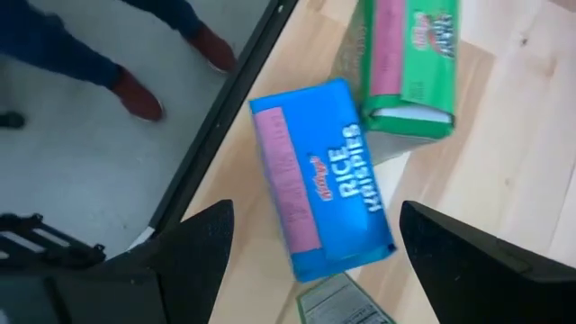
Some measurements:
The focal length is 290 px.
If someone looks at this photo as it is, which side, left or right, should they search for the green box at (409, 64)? right
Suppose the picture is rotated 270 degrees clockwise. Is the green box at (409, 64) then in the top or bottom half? top
